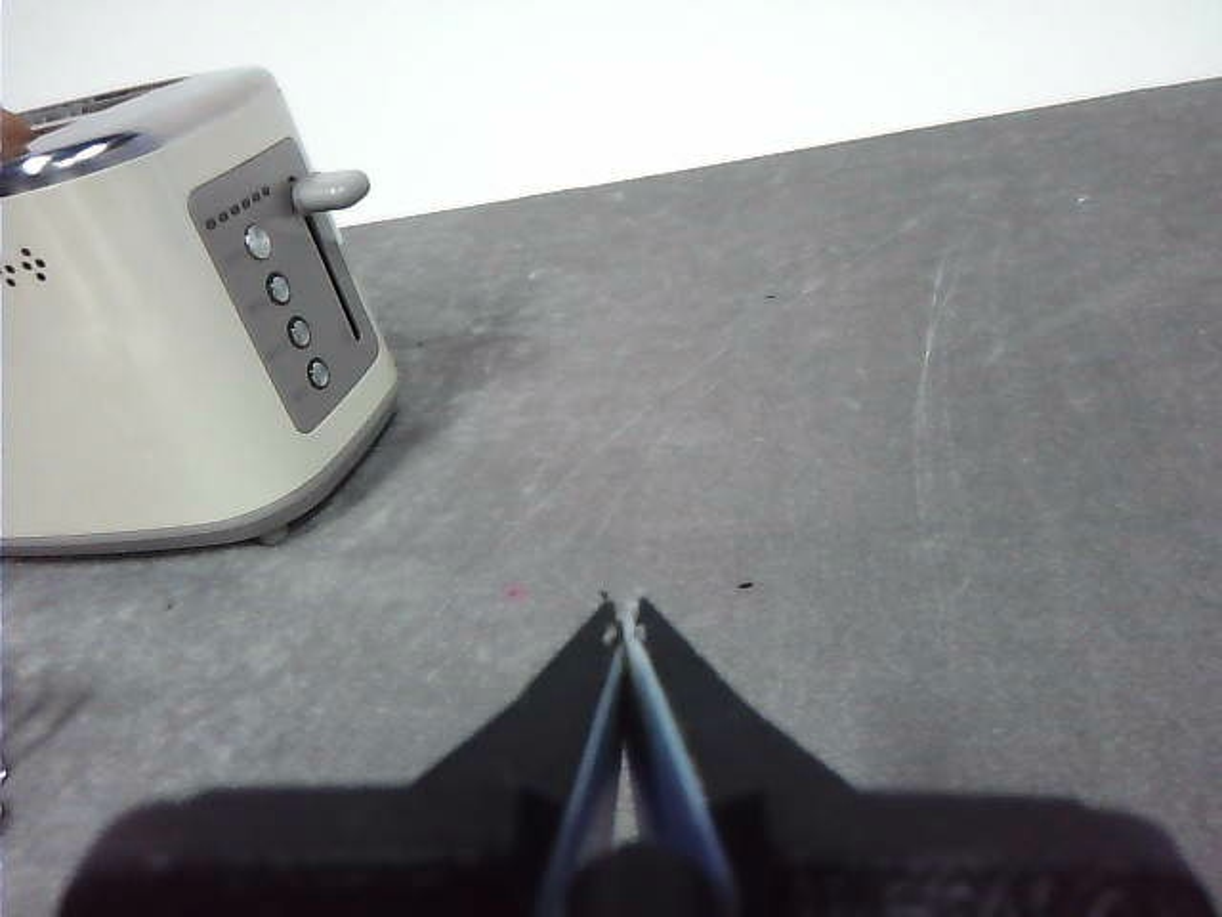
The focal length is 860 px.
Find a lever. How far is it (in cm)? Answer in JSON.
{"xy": [319, 191], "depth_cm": 36.9}
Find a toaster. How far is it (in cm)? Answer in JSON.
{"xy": [201, 367], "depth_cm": 34.0}
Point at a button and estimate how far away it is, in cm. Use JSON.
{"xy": [256, 237], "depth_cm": 35.4}
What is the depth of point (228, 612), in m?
0.358
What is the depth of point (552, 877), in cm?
7.3
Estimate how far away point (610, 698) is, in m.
0.101
